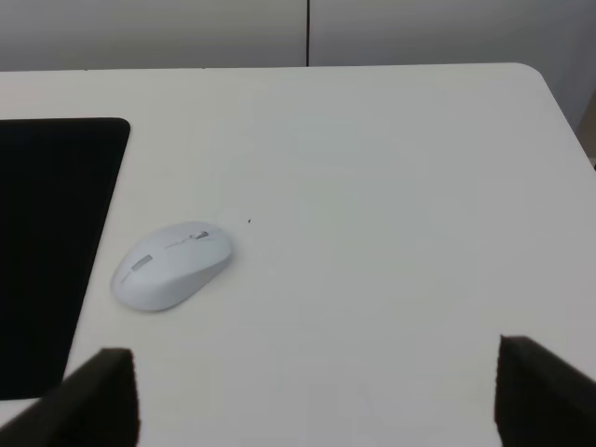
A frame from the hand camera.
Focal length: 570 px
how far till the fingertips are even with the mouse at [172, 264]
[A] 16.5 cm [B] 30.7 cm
B
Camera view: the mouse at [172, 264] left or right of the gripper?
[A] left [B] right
A
